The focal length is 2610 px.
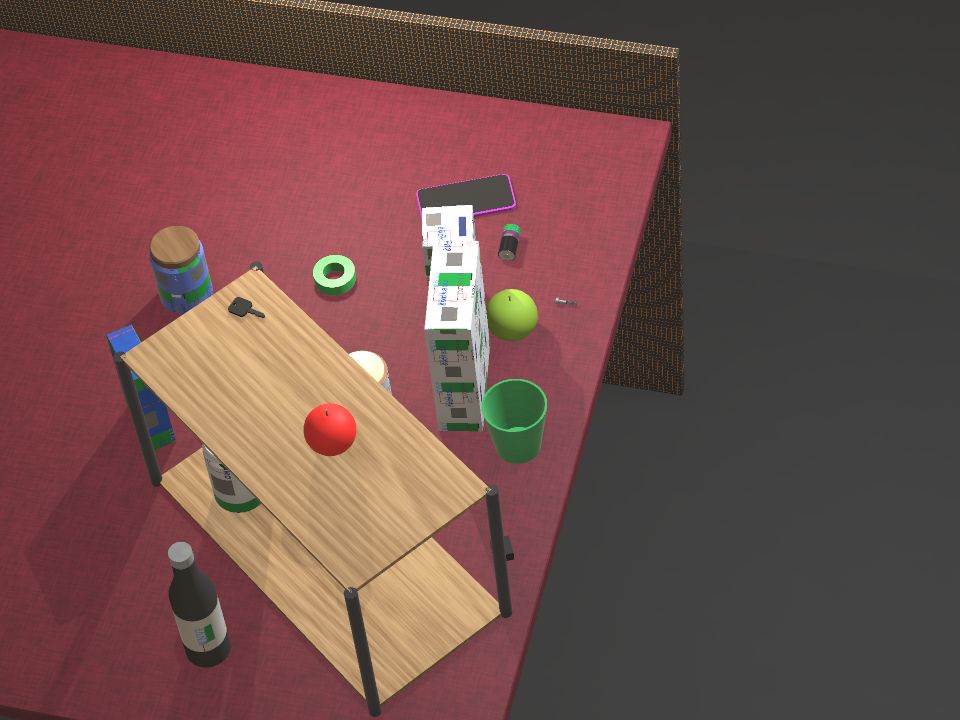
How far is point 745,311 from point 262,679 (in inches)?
58.76

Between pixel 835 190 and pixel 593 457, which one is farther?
pixel 835 190

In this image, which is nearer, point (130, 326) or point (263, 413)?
point (263, 413)

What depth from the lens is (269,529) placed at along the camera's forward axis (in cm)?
354.0

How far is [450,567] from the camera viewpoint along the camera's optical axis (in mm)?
3482

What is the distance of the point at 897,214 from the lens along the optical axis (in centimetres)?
470.4

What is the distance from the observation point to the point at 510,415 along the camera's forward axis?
360.1 centimetres

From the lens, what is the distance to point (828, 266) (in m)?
4.643

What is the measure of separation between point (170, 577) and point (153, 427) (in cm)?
22.2

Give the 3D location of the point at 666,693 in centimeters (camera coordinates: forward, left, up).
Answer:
(414.2, -29.5, -52.8)

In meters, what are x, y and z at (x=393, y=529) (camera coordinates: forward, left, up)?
(3.190, 0.106, -0.207)

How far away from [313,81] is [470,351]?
75.2 centimetres

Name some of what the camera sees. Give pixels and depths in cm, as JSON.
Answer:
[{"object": "key", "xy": [243, 308], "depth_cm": 341.3}]

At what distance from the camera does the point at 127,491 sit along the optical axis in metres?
3.604

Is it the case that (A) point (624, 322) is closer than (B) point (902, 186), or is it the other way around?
(A) point (624, 322)

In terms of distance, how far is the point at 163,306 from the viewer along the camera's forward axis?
3.799 m

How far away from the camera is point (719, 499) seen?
14.299 feet

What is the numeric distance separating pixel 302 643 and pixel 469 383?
1.368 feet
